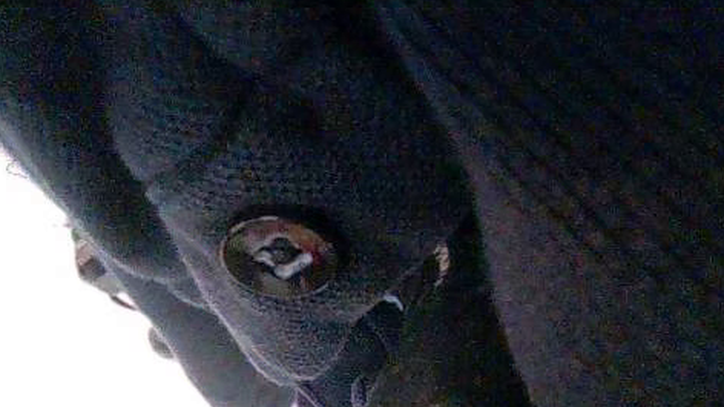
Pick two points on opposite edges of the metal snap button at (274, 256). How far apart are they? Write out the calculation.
True span ~ 1.2 cm
Opposite edges: (222, 241), (334, 275)
Span in pixels = sqrt((334 - 222)**2 + (275 - 241)**2) = 117 px
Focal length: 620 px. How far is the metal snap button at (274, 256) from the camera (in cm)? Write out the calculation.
Depth = focal length * true span / span in pixels = 620 * 1.2 / 117 = 6.4 cm
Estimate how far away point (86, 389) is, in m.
0.631
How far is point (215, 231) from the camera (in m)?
0.063
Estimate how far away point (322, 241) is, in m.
0.066
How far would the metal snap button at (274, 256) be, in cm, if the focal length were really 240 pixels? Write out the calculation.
Depth = focal length * true span / span in pixels = 240 * 1.2 / 117 = 2.5 cm
